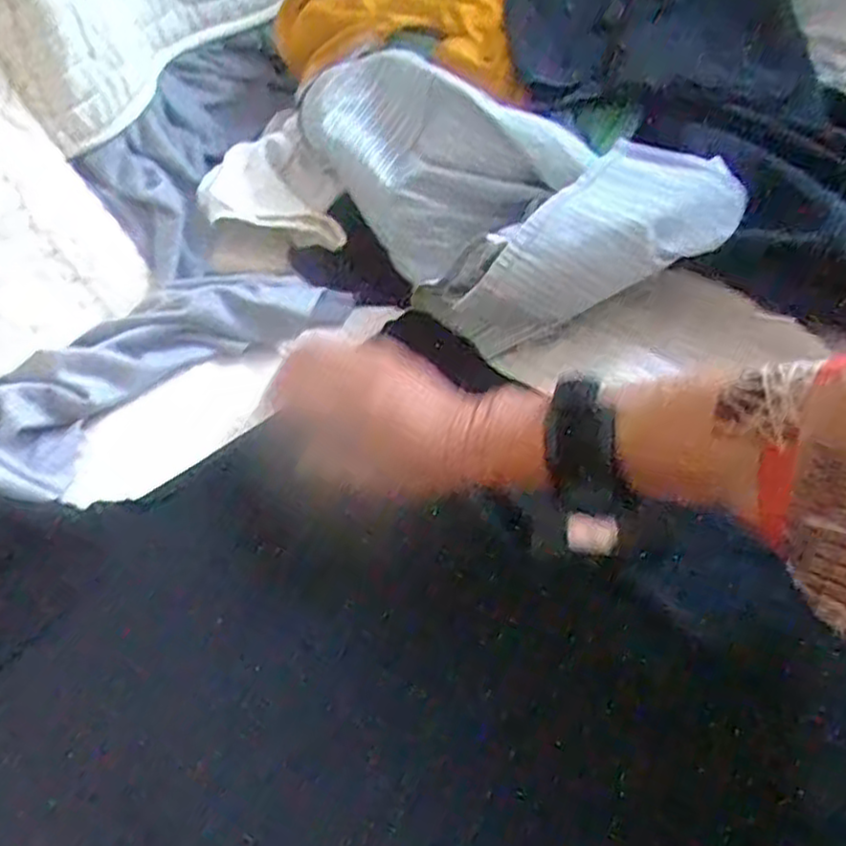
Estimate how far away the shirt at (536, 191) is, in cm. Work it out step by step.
Opposite edges: (301, 97), (723, 243)
Physical size ≈ 33.9 cm
Apparent size = √((723 - 301)² + (243 - 97)²) = 447 px
Focal length ≈ 750 px
Distance from the camera = focal length · physical size / apparent size = 750 · 33.9 / 447 = 56.9 cm
